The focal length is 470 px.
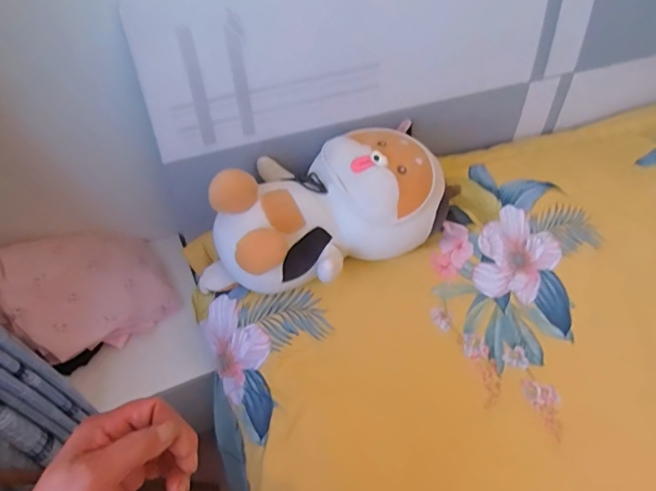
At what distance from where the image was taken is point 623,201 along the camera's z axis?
3.557ft

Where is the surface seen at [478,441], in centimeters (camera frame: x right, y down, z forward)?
(25.8, 33.6, 80.9)

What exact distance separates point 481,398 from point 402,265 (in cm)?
28.0

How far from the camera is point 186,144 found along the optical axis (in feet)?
2.844

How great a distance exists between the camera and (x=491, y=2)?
3.131 feet

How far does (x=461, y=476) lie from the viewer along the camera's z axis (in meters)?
0.779

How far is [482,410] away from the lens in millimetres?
838

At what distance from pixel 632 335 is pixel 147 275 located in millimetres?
1000

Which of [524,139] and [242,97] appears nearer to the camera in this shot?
[242,97]

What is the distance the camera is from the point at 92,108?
0.751 meters

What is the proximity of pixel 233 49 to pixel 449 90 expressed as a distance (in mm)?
487

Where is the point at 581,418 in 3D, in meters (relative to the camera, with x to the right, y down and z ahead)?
(0.442, 0.303, 0.825)

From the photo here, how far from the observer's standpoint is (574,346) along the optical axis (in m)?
0.898

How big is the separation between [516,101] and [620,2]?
45.5cm

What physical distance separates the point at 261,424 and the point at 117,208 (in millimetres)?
545

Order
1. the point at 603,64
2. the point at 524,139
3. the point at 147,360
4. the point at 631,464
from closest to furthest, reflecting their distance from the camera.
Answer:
the point at 631,464 → the point at 147,360 → the point at 524,139 → the point at 603,64

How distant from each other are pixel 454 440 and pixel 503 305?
277mm

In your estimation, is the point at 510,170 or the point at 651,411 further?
the point at 510,170

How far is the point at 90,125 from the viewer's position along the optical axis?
778mm

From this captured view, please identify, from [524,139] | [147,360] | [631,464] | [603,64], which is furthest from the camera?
[603,64]

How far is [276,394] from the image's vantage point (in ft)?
2.725

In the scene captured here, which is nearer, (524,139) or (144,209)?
(144,209)

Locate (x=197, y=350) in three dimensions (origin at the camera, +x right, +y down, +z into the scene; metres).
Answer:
(-0.301, 0.243, 1.090)
